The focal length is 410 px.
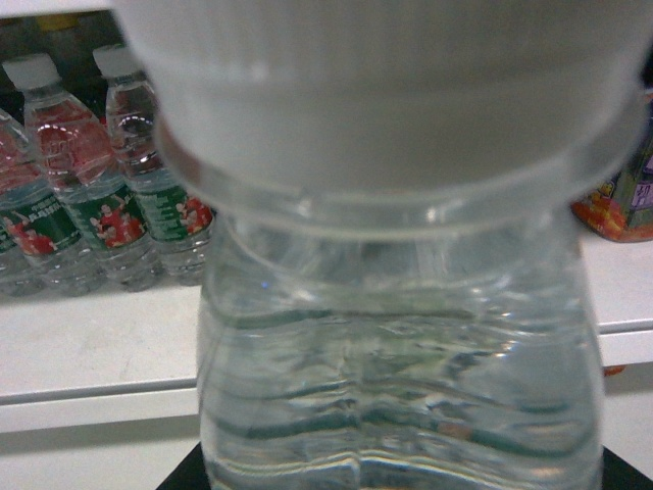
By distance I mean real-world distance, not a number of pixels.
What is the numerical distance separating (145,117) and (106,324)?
8.21 inches

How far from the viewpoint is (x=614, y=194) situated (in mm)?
380

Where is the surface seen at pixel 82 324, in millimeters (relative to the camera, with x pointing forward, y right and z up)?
(408, -253, -70)

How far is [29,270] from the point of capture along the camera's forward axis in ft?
1.37

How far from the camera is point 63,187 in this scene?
1.116ft

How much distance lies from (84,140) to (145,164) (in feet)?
0.17

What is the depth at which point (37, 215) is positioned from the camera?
35.9cm

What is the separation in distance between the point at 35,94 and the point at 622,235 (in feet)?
1.72

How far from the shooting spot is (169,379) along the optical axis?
34.9 centimetres

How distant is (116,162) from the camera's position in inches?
13.60

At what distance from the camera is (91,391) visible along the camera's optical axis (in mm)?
352

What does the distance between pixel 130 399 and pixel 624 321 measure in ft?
1.38

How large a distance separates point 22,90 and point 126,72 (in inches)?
2.94

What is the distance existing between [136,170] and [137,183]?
0.01 m

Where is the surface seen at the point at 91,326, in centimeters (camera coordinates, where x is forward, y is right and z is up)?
(40.4, -24.1, -7.1)

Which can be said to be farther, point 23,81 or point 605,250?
point 605,250

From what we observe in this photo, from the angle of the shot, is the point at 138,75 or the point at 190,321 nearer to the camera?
the point at 138,75

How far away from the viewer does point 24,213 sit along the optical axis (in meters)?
0.35

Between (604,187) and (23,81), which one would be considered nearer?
(23,81)

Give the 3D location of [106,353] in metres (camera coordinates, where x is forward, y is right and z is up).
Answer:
(0.377, -0.211, -0.092)

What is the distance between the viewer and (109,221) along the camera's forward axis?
36.2 cm
